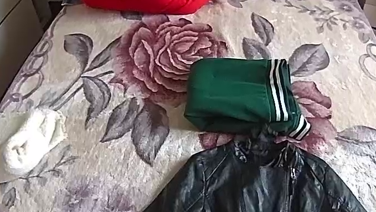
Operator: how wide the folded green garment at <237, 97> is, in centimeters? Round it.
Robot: 38 cm
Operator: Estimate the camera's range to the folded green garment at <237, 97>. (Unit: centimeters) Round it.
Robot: 111 cm
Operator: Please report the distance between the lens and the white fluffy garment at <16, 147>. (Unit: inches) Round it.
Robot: 39 in
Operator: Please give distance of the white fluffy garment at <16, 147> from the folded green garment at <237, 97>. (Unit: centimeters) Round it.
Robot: 75 cm
